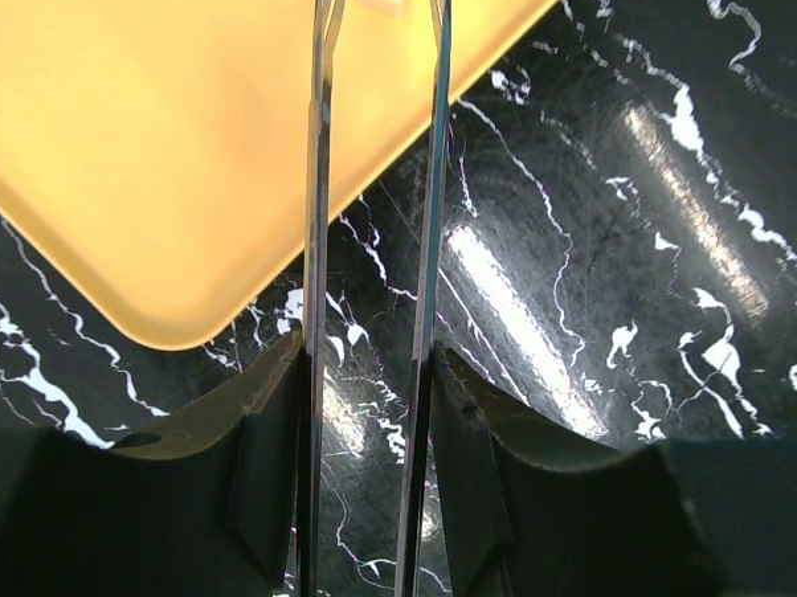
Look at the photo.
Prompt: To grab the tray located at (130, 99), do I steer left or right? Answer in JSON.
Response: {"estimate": "left"}

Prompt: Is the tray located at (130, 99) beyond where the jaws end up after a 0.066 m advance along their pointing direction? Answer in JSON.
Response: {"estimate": true}

